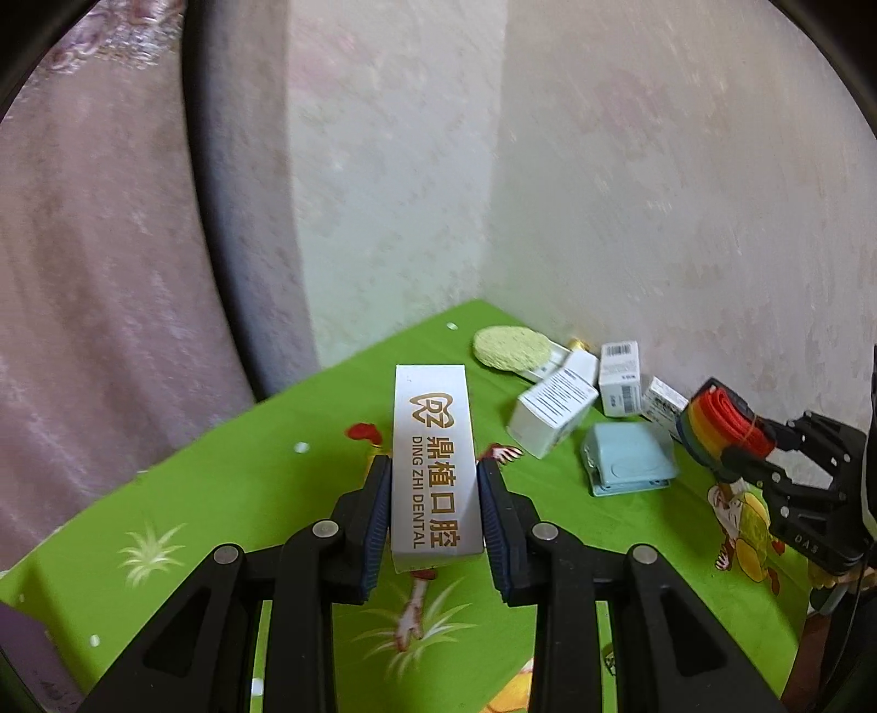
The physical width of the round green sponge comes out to 7.8 cm.
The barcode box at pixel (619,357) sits 28.9 cm from the camera.
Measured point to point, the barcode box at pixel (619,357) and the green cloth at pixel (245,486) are 34.3 cm apart.
